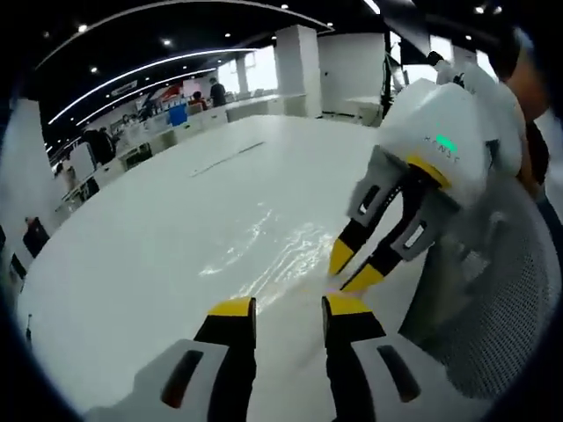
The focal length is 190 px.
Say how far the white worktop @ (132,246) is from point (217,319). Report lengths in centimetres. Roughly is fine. 36
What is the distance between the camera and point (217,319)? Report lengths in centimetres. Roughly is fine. 7
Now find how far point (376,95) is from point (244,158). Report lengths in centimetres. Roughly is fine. 442
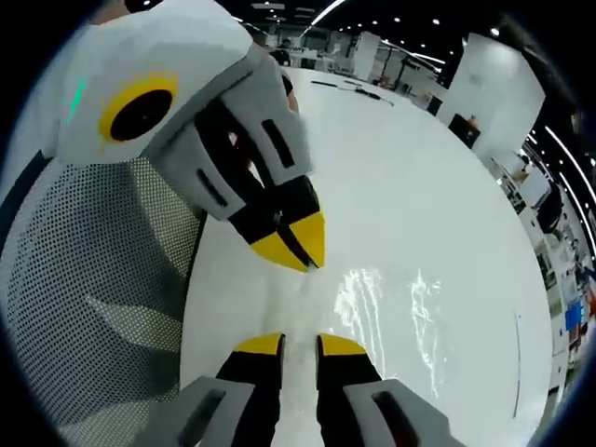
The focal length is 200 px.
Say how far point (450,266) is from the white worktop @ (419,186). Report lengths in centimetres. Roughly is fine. 17
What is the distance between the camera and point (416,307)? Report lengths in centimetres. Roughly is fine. 18
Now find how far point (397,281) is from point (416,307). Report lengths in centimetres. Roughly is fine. 4
